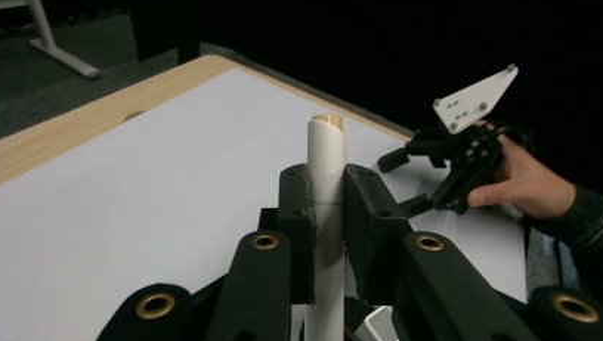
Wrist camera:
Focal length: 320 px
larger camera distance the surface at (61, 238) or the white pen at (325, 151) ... surface at (61, 238)
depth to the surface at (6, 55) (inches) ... 70.2
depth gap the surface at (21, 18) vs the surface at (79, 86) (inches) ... 13.8
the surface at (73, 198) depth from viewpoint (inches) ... 12.5
